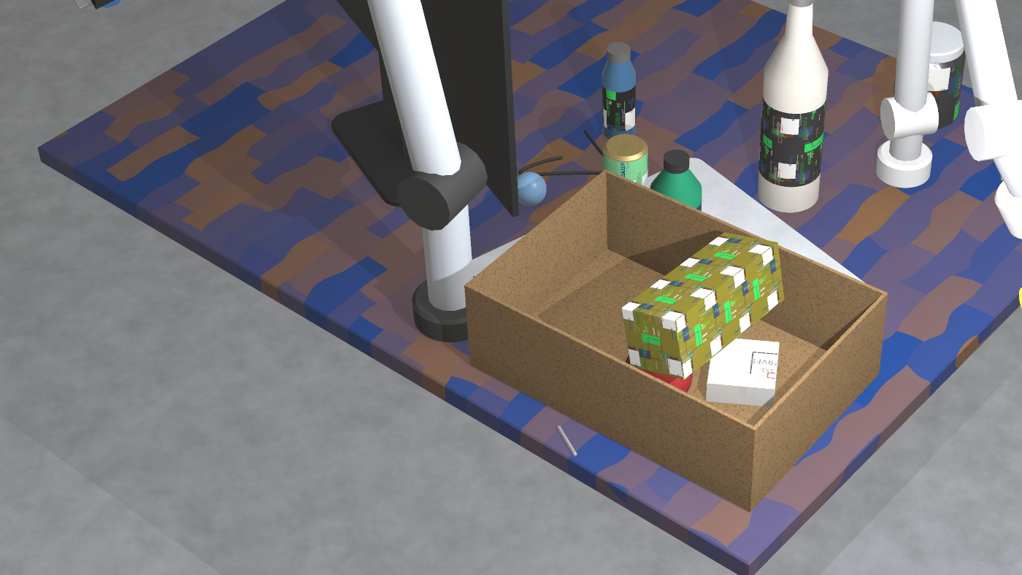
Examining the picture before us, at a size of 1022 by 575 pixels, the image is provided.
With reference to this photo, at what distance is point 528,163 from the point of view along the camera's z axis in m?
2.468

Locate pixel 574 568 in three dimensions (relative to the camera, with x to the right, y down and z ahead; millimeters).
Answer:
(105, 464, 3150)

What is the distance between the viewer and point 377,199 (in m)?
2.423

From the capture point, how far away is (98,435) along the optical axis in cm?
343.6

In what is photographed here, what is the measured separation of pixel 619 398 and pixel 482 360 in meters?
0.199

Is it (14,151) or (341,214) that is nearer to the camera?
(341,214)

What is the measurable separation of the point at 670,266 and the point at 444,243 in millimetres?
294

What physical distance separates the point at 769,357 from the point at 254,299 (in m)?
1.768

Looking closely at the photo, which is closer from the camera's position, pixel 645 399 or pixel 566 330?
pixel 645 399

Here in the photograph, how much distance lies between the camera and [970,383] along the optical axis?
344.3 cm

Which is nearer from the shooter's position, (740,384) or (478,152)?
(740,384)

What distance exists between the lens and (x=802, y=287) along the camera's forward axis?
2135 millimetres

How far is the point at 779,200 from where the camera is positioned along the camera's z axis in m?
2.360

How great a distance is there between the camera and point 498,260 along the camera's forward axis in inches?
83.84

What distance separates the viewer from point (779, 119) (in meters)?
2.283

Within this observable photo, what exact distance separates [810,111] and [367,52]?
0.702 meters

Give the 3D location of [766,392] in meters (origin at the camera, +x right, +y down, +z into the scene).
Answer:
(0.280, 0.115, 2.087)
